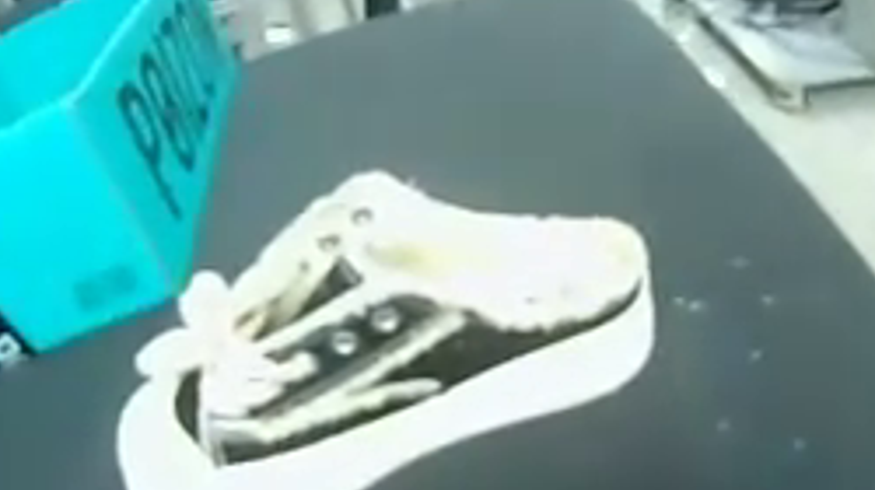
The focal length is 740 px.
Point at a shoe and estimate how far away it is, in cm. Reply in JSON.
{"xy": [404, 323], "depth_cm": 27.3}
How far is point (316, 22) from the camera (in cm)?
135.4
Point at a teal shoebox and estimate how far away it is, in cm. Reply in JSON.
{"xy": [22, 218], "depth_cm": 37.6}
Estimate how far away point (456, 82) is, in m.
0.59
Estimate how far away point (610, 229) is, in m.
0.34
